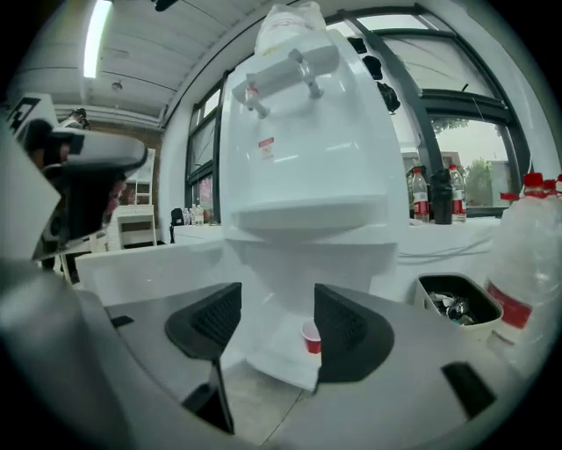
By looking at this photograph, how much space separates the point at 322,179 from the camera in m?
0.182

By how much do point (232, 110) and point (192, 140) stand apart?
218.3cm

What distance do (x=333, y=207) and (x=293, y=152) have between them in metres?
0.113

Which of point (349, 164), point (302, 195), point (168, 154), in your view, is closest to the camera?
point (349, 164)

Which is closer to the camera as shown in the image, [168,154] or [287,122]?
[287,122]

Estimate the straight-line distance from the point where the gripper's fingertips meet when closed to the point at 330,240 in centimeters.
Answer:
9.5

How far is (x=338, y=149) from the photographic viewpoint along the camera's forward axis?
0.167 metres

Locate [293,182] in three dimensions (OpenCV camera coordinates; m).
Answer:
(0.020, -0.061, 0.204)

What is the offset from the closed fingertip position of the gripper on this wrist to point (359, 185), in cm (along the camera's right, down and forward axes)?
(11.1, -9.9, 5.1)

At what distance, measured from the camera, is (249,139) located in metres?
0.241

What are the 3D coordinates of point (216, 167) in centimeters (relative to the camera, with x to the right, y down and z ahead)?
(-66.6, -55.2, 124.3)

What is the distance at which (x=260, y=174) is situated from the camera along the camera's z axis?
233mm

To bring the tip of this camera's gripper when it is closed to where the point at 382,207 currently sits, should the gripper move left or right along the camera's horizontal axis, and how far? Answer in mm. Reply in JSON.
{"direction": "right", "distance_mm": 126}

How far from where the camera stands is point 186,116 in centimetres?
160.6

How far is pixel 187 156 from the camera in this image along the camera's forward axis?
1.682m

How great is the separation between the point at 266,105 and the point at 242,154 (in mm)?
113

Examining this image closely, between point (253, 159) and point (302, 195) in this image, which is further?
point (253, 159)

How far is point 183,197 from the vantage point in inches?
67.17

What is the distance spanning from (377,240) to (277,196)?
0.520 feet

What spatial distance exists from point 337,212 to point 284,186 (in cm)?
9.8

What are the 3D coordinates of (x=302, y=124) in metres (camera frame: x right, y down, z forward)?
(0.036, -0.159, 0.190)

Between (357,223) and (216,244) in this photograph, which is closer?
(357,223)

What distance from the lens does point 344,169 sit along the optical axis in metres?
0.166

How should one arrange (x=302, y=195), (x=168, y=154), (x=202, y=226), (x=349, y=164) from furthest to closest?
(x=168, y=154) > (x=202, y=226) > (x=302, y=195) > (x=349, y=164)

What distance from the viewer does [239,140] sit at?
9.68 inches

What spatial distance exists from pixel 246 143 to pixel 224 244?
208 millimetres
